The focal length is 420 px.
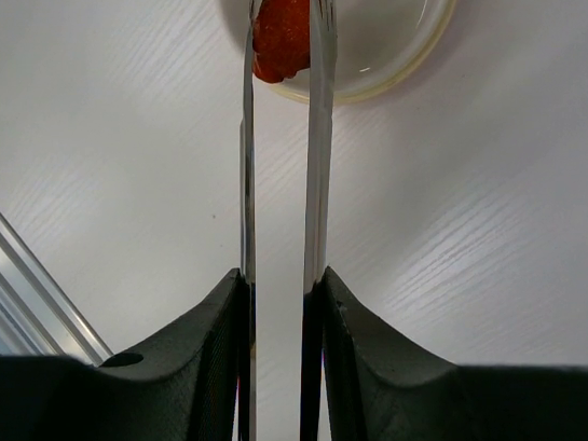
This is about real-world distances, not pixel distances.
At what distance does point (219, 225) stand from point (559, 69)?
0.217 metres

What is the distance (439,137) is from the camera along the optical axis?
236mm

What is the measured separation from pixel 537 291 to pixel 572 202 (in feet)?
0.176

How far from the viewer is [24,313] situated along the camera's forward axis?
367 millimetres

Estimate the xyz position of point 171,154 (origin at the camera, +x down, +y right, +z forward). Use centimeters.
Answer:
(-4.5, -8.4, 28.8)

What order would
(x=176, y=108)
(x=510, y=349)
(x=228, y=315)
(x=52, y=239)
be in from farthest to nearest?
(x=52, y=239)
(x=176, y=108)
(x=510, y=349)
(x=228, y=315)

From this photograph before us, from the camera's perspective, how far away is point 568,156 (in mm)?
220

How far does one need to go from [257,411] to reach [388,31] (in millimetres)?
273

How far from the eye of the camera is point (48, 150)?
1.043 feet

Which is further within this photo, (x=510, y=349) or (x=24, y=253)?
(x=24, y=253)

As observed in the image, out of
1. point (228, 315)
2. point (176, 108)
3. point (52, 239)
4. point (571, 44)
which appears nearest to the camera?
point (228, 315)

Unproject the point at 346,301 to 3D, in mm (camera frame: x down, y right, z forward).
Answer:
(21, 14, 112)

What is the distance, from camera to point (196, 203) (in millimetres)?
291

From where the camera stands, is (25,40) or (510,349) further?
(25,40)

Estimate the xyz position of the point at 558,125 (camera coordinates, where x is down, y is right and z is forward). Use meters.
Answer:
(-0.049, 0.137, 0.218)

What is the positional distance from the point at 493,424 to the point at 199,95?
0.270 m

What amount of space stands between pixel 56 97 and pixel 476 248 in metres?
0.304

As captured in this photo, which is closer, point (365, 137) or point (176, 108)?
point (365, 137)

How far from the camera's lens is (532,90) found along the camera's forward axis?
0.218 meters

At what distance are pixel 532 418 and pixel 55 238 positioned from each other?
1.213 ft

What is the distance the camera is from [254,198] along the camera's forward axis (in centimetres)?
27.5

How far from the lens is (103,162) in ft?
1.001

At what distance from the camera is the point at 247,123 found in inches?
10.31
